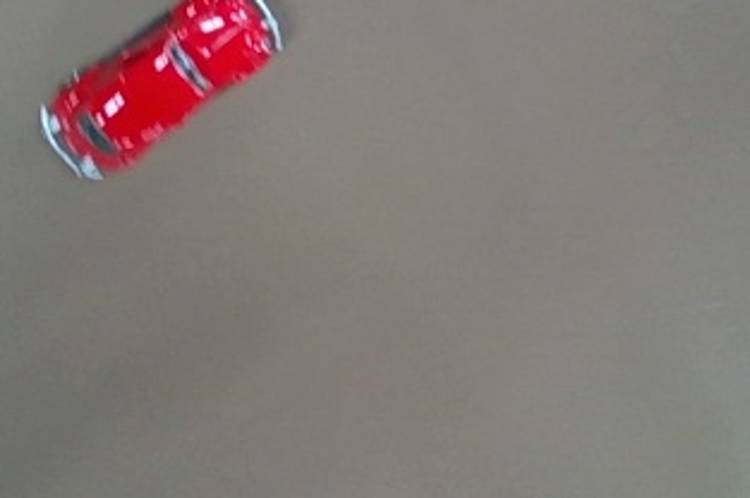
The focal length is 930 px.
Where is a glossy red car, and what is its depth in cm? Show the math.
Location: (121, 104)
Opposite edges: (59, 151), (263, 0)
Span in the image = √((263 − 59)² + (151 − 0)²) = 254 px
Actual span ≈ 12.0 cm
Depth = focal length × actual span ÷ span in the image = 930 × 12.0 ÷ 254 = 43.9 cm
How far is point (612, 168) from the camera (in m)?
0.488
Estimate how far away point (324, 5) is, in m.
0.439
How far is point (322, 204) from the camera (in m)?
0.472
